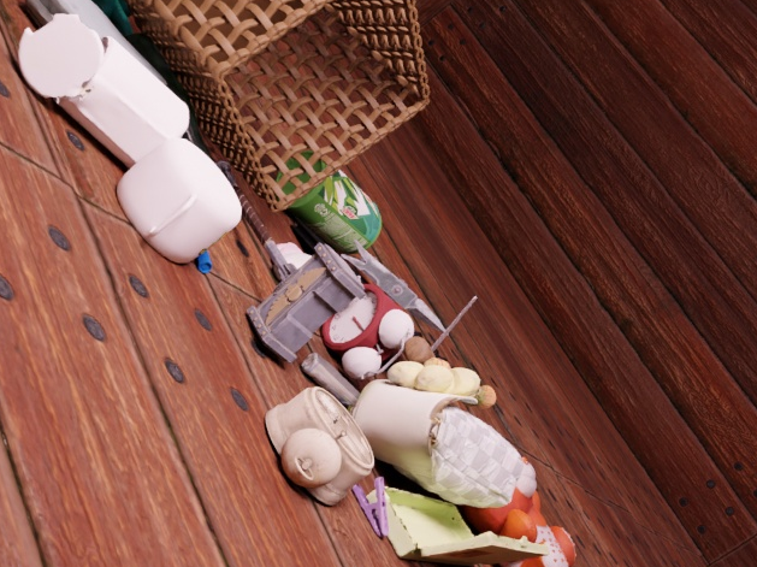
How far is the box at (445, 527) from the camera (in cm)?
101.6
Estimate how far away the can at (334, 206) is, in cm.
142.6
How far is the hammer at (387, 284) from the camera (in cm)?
135.0
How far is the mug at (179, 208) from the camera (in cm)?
93.2
